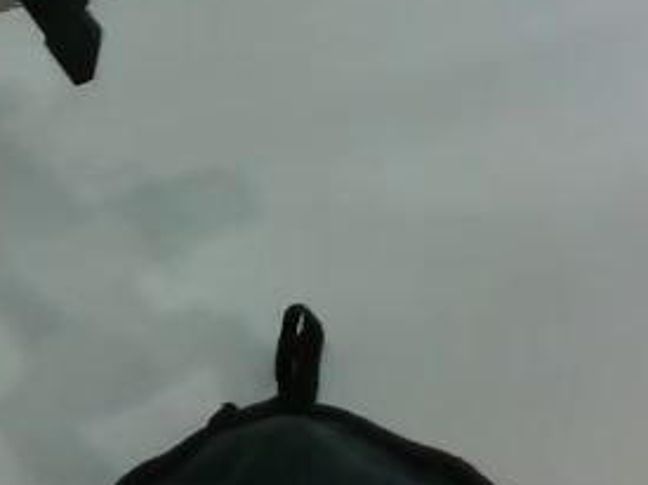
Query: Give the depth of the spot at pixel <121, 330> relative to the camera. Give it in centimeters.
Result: 52 centimeters
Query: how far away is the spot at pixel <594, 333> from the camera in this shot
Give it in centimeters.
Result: 50 centimeters
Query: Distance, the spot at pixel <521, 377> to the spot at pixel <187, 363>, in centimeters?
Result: 12 centimeters
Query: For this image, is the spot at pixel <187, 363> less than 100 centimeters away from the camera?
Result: Yep
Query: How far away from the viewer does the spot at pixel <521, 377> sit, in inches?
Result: 19 inches
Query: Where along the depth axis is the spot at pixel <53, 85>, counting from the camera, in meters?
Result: 0.68 meters
